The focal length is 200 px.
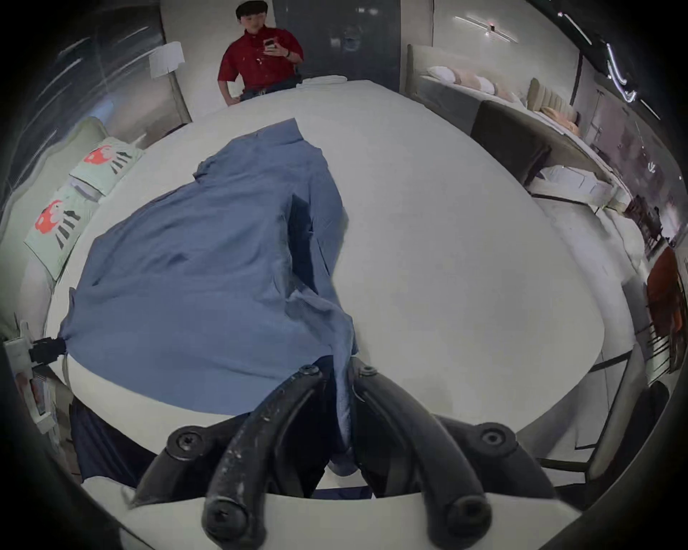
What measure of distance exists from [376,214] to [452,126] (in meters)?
0.406

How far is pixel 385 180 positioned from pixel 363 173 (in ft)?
0.106

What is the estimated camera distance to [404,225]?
0.196m

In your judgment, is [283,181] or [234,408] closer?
[234,408]

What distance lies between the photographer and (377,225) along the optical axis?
20.0 centimetres

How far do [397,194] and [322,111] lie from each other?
41.4cm

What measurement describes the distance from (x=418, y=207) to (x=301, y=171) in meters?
0.160

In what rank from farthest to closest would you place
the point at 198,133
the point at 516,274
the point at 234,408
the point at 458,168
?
the point at 198,133 > the point at 458,168 > the point at 516,274 > the point at 234,408

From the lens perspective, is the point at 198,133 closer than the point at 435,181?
No

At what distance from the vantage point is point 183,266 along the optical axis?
184mm

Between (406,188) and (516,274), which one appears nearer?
(516,274)

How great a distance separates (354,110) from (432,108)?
198.2 centimetres

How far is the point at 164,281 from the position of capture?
0.177 m

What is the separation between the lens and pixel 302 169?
251mm

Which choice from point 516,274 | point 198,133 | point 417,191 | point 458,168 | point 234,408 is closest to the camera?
point 234,408

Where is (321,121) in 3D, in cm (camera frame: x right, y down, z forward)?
(-5.0, -34.8, 37.4)

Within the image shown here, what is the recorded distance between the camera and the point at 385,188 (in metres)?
0.226

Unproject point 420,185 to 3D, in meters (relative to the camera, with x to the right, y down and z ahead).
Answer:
(0.096, -0.112, 0.228)

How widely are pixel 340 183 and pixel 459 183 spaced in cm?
16.3

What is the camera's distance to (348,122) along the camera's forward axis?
358 millimetres

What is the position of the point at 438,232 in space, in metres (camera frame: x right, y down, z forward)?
(0.096, -0.044, 0.190)

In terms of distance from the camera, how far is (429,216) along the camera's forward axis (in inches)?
7.90

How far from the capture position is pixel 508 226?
0.194m
